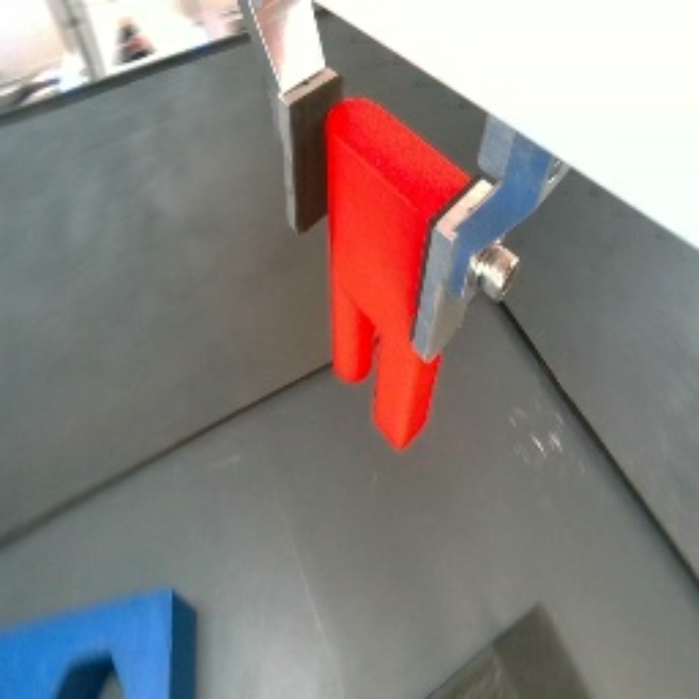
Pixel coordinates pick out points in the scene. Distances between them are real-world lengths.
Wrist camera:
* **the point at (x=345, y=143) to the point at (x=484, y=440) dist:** 0.274 m.
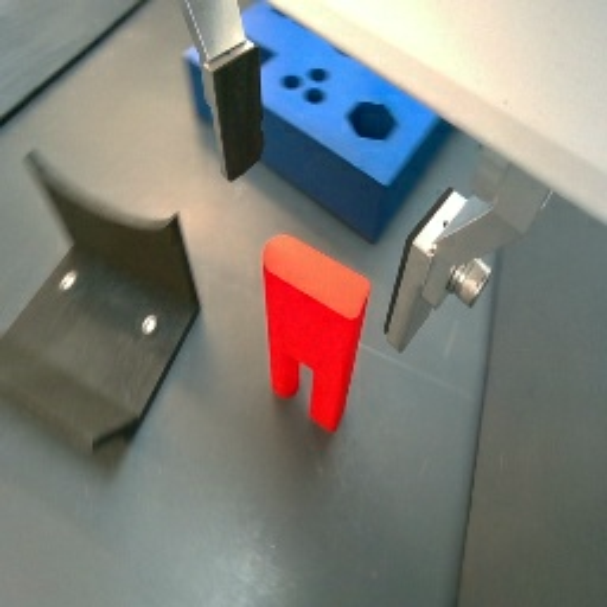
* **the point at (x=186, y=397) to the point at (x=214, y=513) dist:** 0.063 m.
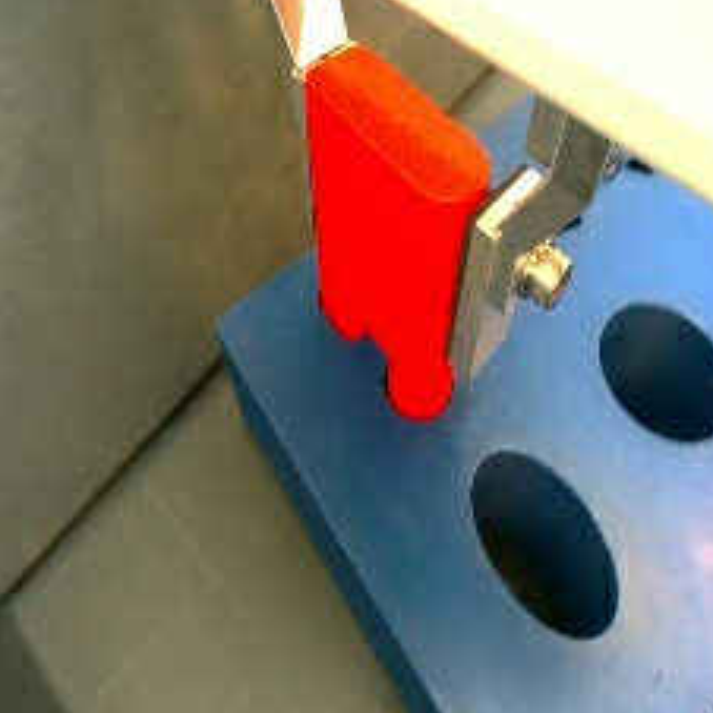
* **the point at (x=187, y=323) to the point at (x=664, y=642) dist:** 0.187 m.
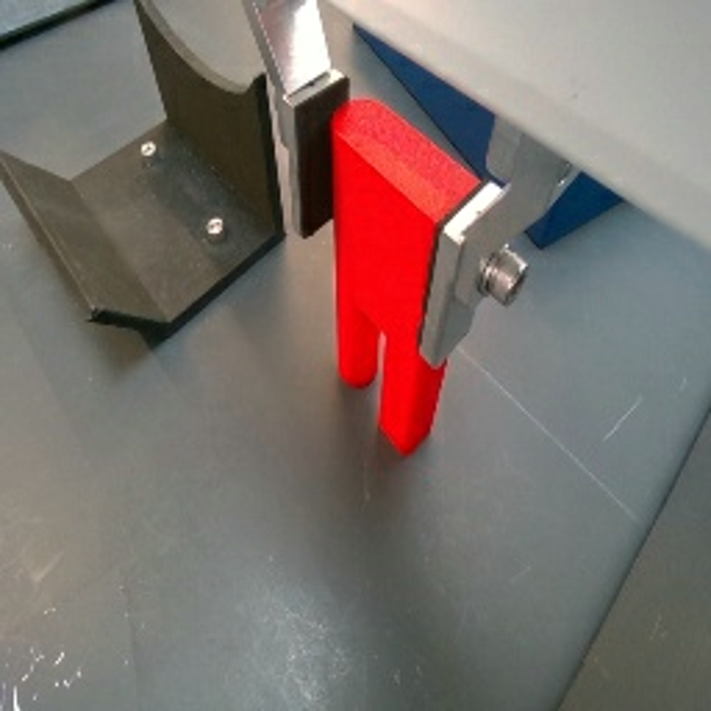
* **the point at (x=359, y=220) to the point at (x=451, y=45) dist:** 0.071 m.
